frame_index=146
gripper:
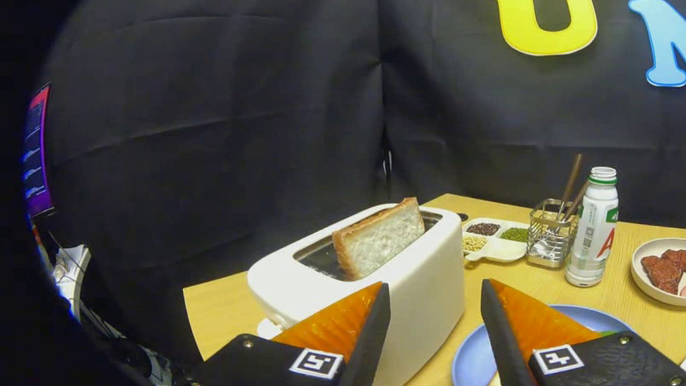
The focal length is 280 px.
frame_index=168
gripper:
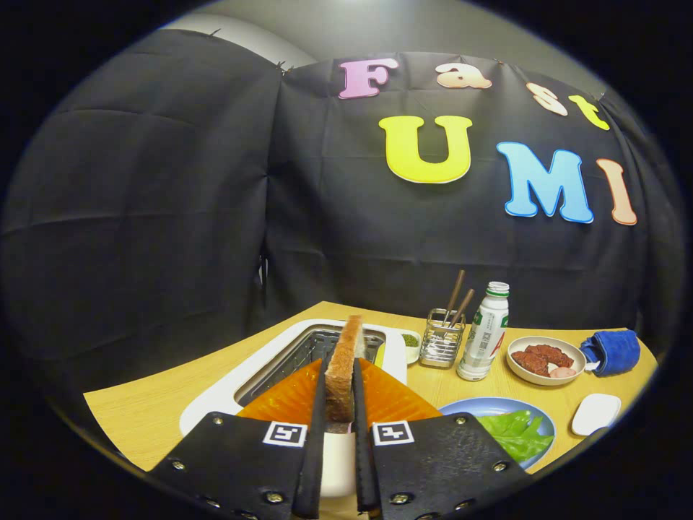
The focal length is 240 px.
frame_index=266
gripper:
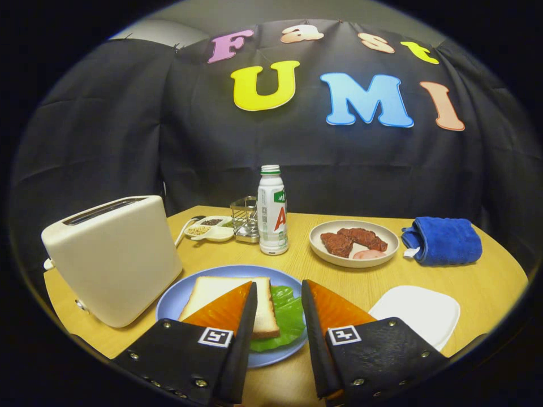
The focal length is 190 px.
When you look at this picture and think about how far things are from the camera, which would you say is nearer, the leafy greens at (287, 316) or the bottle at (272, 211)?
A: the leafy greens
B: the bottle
A: the leafy greens
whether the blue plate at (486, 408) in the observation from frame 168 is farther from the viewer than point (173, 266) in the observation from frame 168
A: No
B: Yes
A: No
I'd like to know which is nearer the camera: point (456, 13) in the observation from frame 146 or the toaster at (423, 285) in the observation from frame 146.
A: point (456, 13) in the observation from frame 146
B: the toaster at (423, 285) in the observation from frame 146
B: the toaster at (423, 285) in the observation from frame 146
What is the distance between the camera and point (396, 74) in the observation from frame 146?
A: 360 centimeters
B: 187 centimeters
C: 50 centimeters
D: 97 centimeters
D: 97 centimeters
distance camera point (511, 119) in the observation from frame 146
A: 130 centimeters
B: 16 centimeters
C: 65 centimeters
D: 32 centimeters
C: 65 centimeters
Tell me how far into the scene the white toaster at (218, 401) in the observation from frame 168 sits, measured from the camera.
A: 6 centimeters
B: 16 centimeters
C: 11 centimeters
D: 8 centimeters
C: 11 centimeters
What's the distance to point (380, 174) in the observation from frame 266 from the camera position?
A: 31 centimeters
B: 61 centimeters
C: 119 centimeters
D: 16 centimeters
B: 61 centimeters
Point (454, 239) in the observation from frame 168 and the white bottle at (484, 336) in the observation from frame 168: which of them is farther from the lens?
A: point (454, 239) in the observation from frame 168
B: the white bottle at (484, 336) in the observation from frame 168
A: point (454, 239) in the observation from frame 168
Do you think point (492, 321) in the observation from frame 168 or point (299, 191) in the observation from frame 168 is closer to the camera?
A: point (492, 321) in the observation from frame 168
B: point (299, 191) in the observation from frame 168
A: point (492, 321) in the observation from frame 168
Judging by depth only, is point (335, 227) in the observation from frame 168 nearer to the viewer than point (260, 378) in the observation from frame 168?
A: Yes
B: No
B: No
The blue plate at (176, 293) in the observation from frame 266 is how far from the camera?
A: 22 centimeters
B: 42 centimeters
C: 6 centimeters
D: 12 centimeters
A: 22 centimeters
